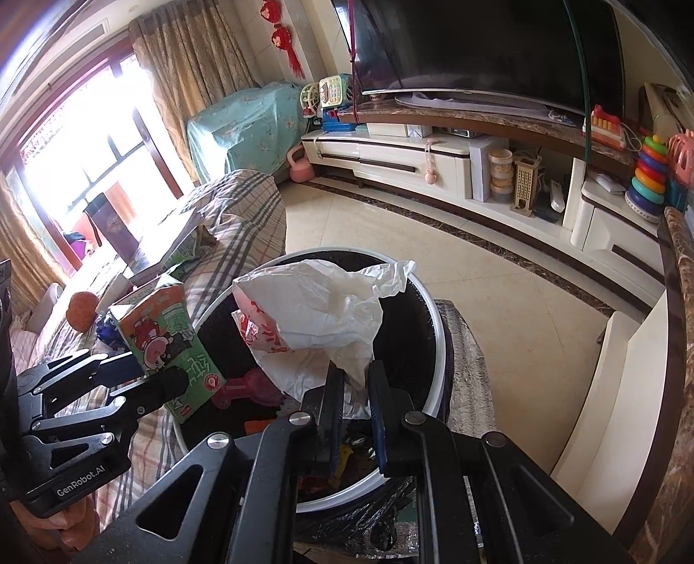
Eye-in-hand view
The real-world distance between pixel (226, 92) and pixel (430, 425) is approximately 111.8 inches.
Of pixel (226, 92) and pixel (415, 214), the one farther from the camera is pixel (226, 92).
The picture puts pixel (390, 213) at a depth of 46.3 inches.
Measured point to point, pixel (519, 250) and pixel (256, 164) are 60.5 inches apart.
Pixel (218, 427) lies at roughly 7.0 inches from the camera.
